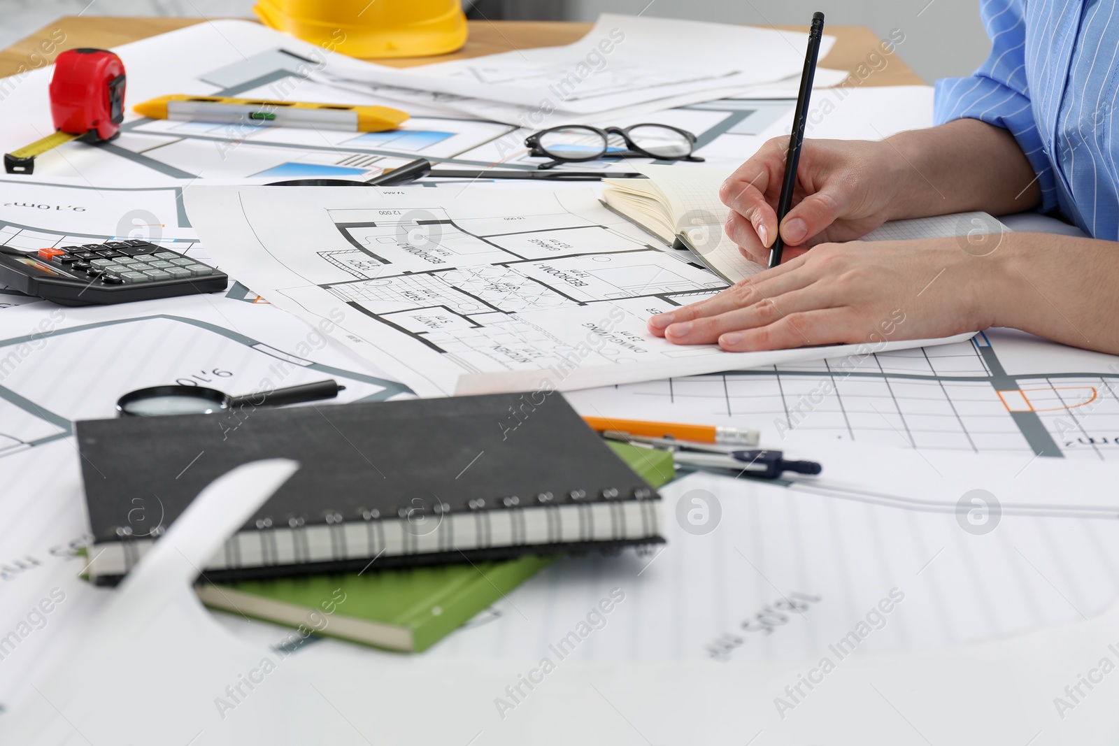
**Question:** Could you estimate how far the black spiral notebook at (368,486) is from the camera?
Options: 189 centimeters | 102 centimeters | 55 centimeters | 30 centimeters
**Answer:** 55 centimeters

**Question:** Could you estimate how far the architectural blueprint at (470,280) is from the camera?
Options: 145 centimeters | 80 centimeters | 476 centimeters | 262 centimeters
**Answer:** 80 centimeters

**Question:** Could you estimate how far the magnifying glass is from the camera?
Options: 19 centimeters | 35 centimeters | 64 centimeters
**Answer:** 64 centimeters

